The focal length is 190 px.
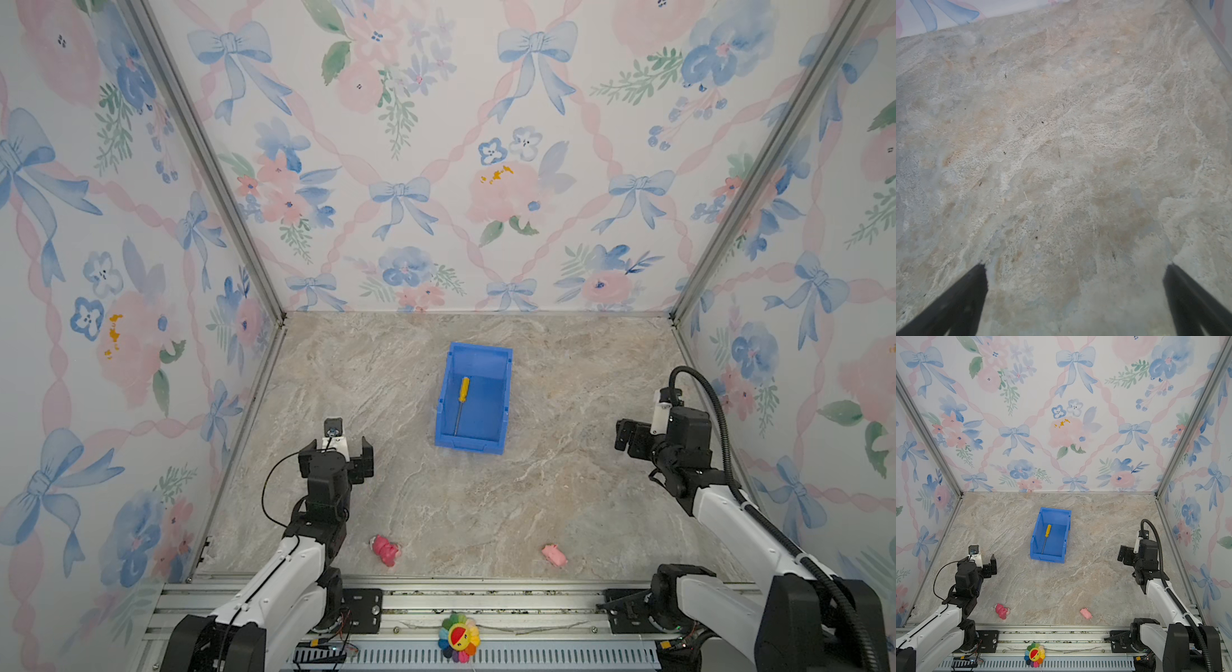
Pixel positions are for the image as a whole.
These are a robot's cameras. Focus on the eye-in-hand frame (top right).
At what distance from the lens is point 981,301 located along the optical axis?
0.093m

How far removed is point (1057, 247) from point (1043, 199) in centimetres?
4.9

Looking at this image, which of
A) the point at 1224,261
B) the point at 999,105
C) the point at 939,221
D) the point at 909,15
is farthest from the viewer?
the point at 909,15

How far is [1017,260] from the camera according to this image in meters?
0.192

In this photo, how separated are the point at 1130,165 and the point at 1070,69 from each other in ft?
0.557

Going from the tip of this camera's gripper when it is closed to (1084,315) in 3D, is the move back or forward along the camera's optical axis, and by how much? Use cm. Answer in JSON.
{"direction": "forward", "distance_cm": 7.0}

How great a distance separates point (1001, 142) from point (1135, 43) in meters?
0.245

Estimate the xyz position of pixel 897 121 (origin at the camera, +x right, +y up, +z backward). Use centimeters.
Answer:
(-24.4, 6.4, -29.8)

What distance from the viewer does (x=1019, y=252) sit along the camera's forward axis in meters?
0.194

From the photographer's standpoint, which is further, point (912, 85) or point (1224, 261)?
point (912, 85)

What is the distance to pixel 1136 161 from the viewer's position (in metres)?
0.208

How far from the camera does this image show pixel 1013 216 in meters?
0.210

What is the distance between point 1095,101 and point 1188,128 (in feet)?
0.389

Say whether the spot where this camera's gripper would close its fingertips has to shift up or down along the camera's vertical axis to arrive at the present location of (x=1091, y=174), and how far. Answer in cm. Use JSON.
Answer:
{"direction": "up", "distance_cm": 4.4}

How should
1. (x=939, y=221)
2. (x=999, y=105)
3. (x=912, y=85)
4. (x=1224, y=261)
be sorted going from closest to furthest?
(x=1224, y=261) → (x=939, y=221) → (x=999, y=105) → (x=912, y=85)

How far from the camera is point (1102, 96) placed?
0.831ft

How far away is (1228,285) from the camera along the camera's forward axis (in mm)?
151

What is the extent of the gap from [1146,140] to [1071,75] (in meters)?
0.144

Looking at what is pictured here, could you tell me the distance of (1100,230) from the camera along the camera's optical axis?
189 millimetres

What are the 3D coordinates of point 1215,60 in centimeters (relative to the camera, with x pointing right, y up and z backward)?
(20.8, 13.8, -24.4)

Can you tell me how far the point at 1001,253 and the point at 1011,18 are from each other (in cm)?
38.8

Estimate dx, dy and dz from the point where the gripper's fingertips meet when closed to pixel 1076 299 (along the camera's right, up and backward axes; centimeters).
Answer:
(0.6, -6.1, -7.6)

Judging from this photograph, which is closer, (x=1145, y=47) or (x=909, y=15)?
(x=1145, y=47)

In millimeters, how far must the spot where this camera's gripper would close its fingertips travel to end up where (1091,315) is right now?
100

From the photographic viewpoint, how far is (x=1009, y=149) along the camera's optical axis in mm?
244

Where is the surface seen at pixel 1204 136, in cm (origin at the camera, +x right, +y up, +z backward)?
(16.1, 3.4, -20.5)
